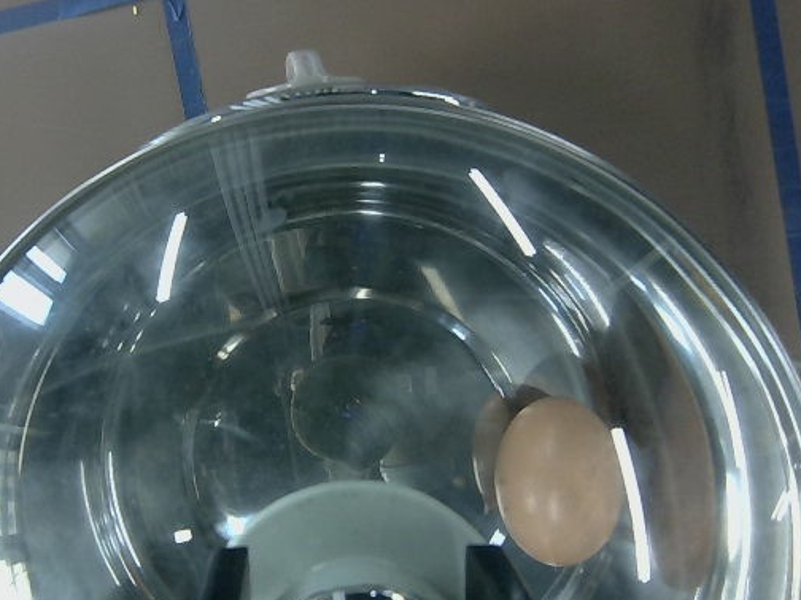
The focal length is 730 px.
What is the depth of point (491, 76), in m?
0.31
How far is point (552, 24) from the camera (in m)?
0.31
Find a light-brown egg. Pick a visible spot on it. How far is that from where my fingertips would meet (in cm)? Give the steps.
Where the fingertips would meet: at (356, 588), depth: about 16.0 cm
Light-brown egg: at (560, 496), depth: about 24.9 cm
Forward = object depth - fingertip depth = 24.9 - 16.0 = 8.9 cm
Right of the fingertips: about 7.5 cm
Down from the fingertips: about 0.2 cm
Straight-line distance = sqrt(forward^2 + right^2 + down^2) = sqrt(8.9^2 + 7.5^2 + 0.2^2) = 11.6 cm
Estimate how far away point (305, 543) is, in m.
0.15
